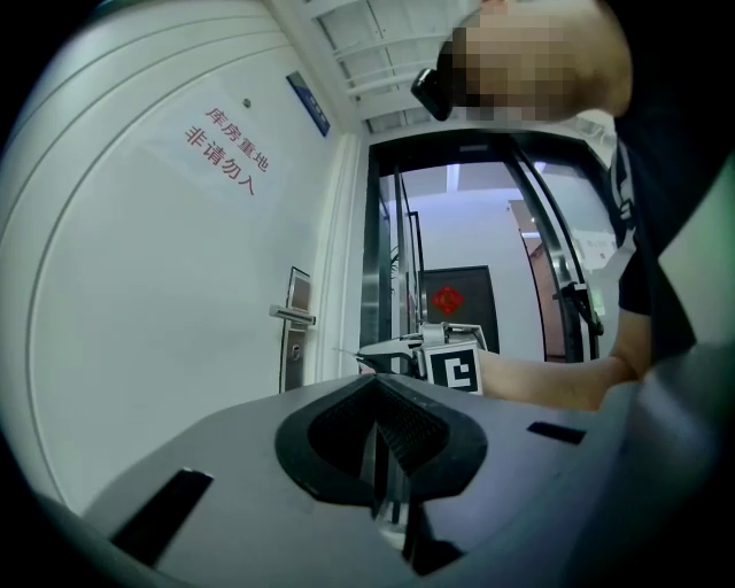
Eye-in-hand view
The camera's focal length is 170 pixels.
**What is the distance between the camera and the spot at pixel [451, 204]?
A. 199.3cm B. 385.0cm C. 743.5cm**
B

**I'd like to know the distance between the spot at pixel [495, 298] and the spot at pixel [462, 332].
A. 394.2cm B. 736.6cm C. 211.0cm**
A

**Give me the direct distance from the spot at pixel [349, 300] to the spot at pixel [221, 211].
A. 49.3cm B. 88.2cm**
A

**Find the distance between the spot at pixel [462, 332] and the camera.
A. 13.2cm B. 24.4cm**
B

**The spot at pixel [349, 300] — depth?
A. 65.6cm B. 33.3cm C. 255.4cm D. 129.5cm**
A

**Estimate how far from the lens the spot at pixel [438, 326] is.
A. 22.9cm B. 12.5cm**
A

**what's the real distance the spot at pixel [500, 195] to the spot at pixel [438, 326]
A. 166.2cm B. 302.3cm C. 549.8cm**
C

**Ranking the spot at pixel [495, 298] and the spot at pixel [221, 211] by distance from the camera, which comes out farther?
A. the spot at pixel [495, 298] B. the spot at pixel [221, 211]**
A

